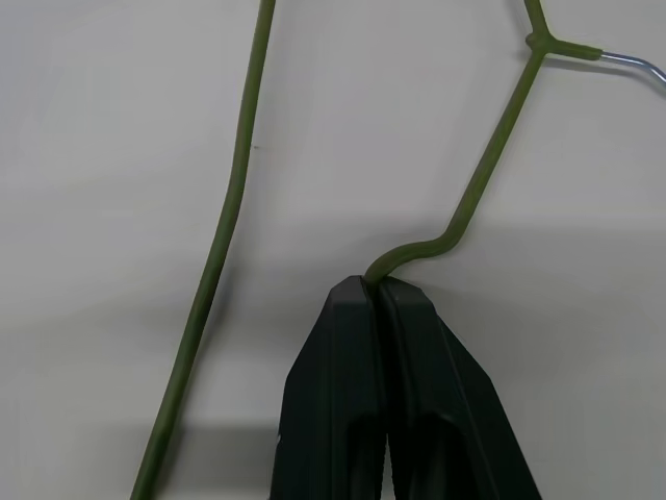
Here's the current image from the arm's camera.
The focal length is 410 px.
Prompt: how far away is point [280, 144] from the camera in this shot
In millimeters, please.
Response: Approx. 106 millimeters.

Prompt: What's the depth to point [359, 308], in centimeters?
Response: Approx. 8 centimeters.

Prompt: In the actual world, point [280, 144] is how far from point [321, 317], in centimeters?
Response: Approx. 5 centimeters.

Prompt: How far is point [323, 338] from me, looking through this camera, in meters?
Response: Approx. 0.07 meters.

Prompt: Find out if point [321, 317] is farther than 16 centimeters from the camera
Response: No.

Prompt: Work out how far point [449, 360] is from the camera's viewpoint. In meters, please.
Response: Approx. 0.07 meters.

